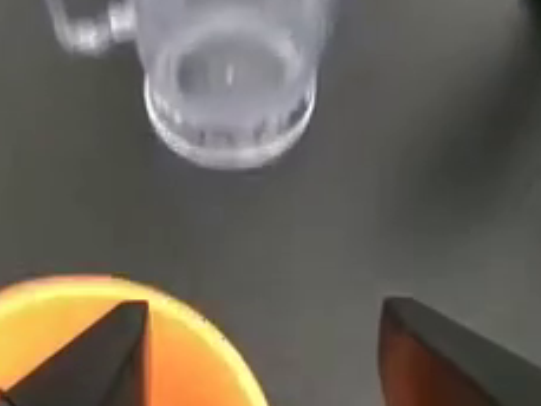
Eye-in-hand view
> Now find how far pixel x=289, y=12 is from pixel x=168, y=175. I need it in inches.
3.3
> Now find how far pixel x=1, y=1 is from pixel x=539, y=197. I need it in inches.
8.9
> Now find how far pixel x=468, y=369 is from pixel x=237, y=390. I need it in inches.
3.7
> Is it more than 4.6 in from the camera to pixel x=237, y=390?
yep
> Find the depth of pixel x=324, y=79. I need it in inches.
11.8
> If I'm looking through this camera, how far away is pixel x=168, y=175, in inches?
11.1
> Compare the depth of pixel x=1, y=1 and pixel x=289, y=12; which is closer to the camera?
pixel x=289, y=12
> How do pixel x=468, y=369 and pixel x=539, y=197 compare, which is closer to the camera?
pixel x=468, y=369
